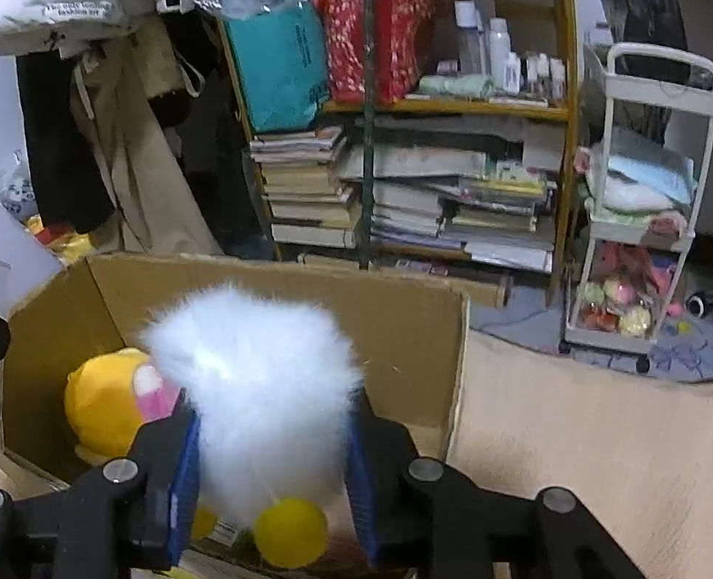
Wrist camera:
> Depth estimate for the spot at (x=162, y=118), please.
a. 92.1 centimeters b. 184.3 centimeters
a. 92.1 centimeters
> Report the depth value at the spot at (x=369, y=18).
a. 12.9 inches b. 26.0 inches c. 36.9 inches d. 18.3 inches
b. 26.0 inches
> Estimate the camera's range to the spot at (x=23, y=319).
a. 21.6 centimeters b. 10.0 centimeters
a. 21.6 centimeters
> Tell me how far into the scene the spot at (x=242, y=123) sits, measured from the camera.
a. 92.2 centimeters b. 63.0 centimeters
a. 92.2 centimeters
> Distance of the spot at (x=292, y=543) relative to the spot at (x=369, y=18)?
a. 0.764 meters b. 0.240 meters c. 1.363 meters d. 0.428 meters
a. 0.764 meters
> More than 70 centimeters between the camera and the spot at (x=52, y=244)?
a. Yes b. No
a. Yes
